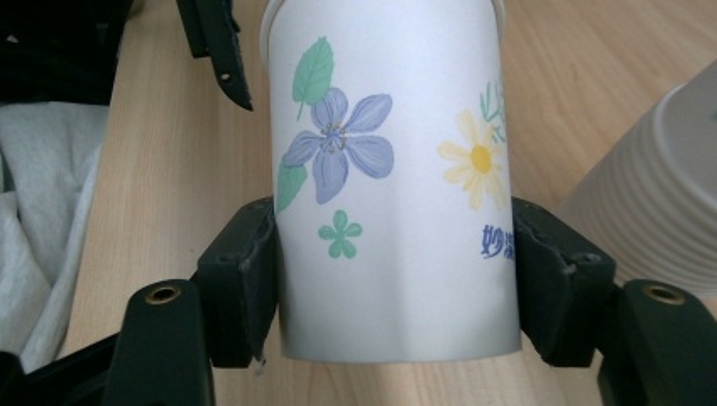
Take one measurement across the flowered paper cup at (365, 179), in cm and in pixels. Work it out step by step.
Physical size ≈ 5.4 cm
Edges: (275, 185), (508, 172)
Apparent size = √((508 − 275)² + (185 − 172)²) = 233 px
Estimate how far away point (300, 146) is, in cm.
8.1
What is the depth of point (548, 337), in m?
0.07
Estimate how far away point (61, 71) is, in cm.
28.7
